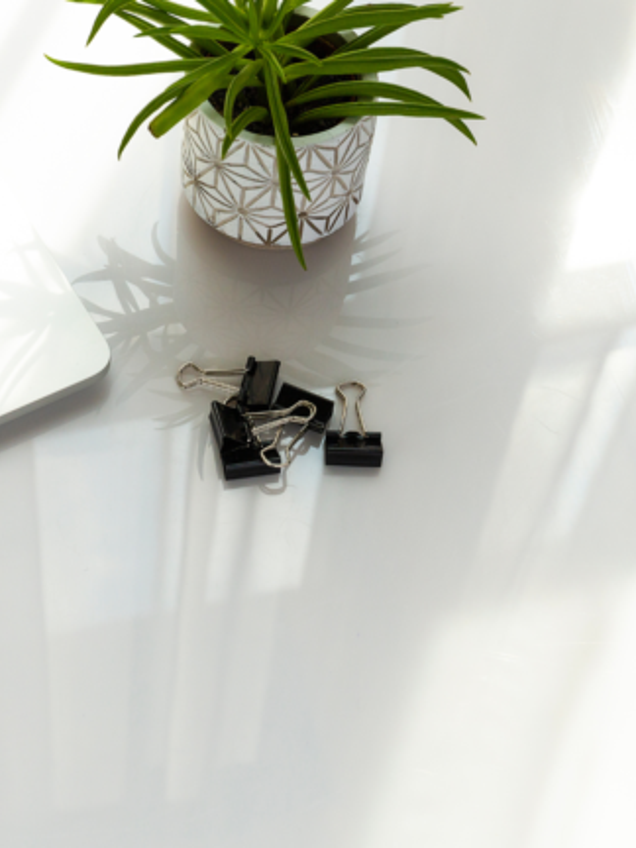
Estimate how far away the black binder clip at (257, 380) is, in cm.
54.6
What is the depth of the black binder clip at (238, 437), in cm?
53.8
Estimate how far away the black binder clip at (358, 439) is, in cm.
54.2
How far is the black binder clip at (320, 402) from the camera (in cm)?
54.8
